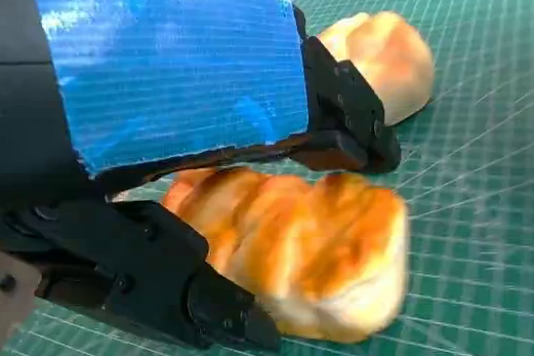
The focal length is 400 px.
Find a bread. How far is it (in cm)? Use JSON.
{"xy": [386, 49], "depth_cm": 20.9}
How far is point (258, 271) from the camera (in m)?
0.13
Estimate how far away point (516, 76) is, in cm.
23.2
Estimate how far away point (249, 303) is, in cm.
10.5
